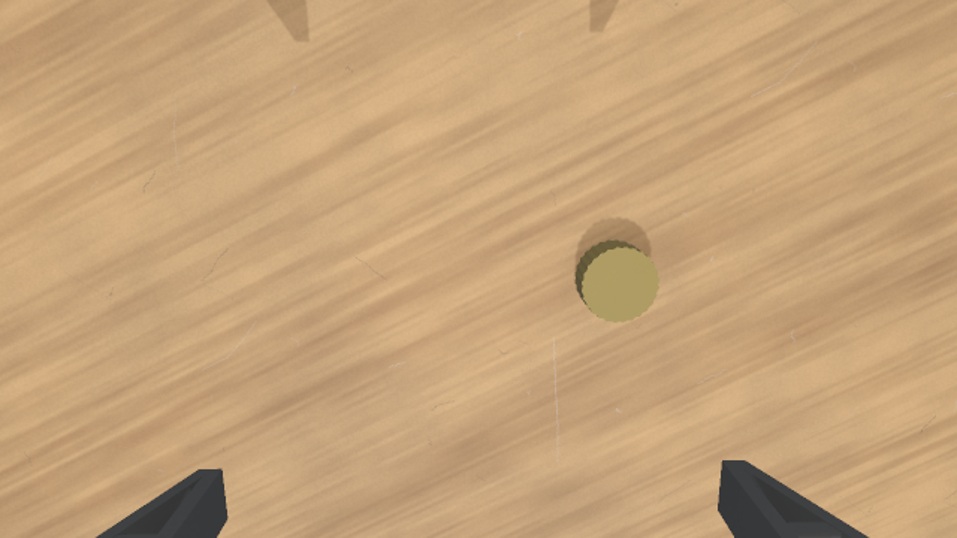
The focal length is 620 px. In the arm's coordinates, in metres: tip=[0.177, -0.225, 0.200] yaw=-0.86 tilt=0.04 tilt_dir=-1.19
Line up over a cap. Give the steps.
Cap: pixel (616, 281)
Where the gripper would land: (458, 287)
Gap right in the image: about 0.052 m
Gap up in the image: about 0.004 m
Image right, in the arm's axes = (cos(yaw), sin(yaw)) = (cos(-0.86), sin(-0.86)) = (0.652, -0.758)
Image up, in the arm's axes = (-sin(yaw), cos(yaw)) = (0.758, 0.652)
Move = gap right * image right + gap up * image up = 0.052 * (0.652, -0.758) + 0.004 * (0.758, 0.652) = (0.037, -0.037) m
Goal = tip + move = (0.177, -0.225) + (0.037, -0.037) = (0.214, -0.262) m
Length of the move = sqrt(0.037^2 + (-0.037)^2) = 0.052 m
Already lined up (within 0.02 m)? 0.052 >= 0.02, so no
